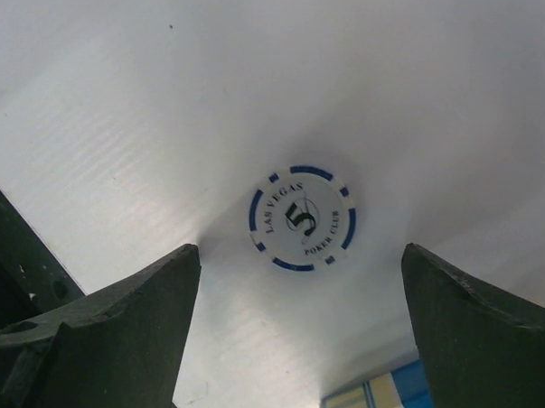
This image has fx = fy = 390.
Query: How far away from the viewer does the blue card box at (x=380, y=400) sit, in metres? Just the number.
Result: 0.144
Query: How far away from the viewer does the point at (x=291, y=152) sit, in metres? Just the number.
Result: 0.147
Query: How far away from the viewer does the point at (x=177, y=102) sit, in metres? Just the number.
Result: 0.149
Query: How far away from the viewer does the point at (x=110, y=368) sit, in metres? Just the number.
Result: 0.084
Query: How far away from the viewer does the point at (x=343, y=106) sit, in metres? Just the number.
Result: 0.143
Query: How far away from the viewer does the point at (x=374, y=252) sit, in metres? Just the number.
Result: 0.149
